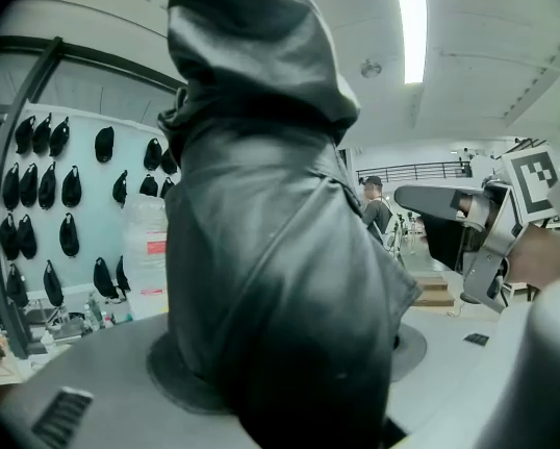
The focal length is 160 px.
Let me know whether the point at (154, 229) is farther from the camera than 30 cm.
yes

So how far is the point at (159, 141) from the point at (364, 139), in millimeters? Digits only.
3284

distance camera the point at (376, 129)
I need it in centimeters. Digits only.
235.0

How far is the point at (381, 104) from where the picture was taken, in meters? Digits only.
1.675

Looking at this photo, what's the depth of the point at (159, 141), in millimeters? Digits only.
1083

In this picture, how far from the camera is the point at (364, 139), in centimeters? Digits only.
261.9

